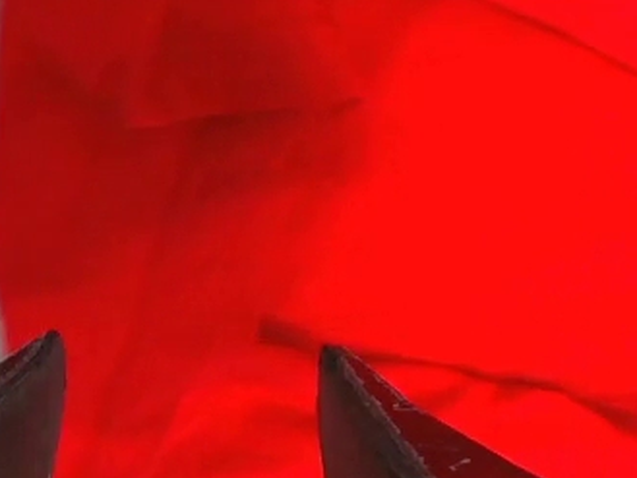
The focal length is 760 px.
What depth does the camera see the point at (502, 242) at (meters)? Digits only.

0.238

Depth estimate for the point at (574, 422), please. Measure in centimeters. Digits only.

30.1

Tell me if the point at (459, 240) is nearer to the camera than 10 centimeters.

no

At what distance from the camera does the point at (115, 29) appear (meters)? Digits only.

0.154

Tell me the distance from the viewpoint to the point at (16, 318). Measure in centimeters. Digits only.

18.1

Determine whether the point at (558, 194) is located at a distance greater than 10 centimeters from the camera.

yes

